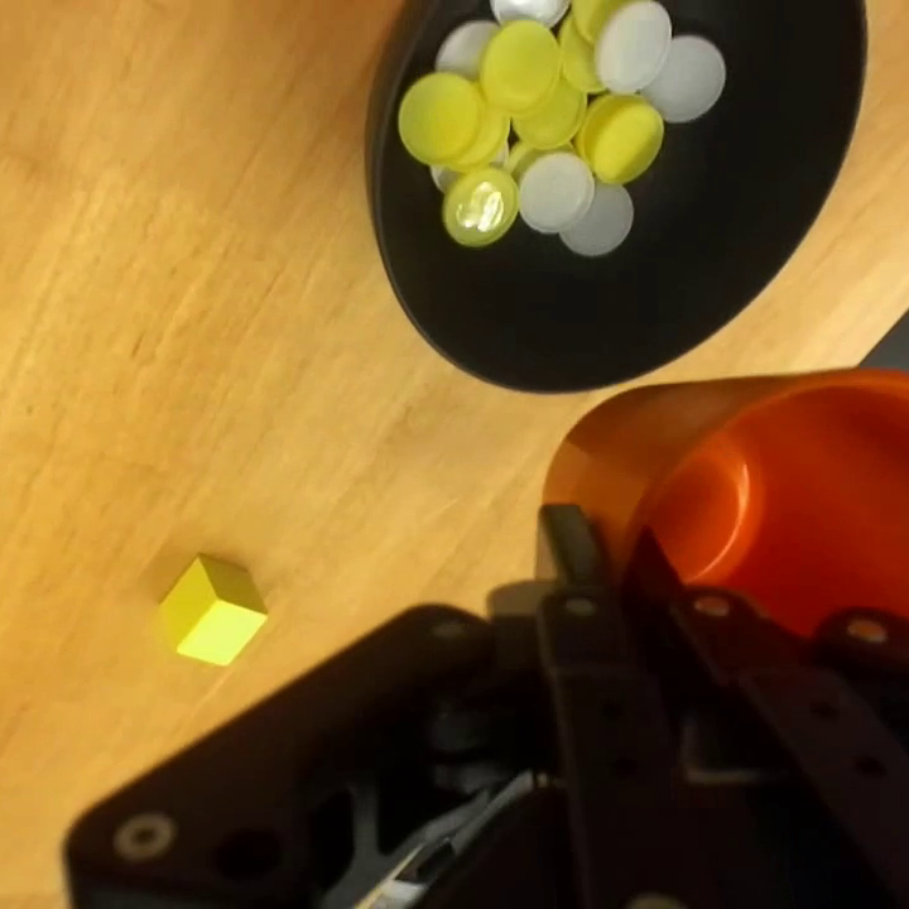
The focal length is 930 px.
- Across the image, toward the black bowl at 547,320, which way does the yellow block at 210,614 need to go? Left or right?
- Right.
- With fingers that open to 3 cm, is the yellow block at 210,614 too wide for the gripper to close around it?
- Yes.
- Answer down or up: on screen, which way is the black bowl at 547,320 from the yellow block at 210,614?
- Up.
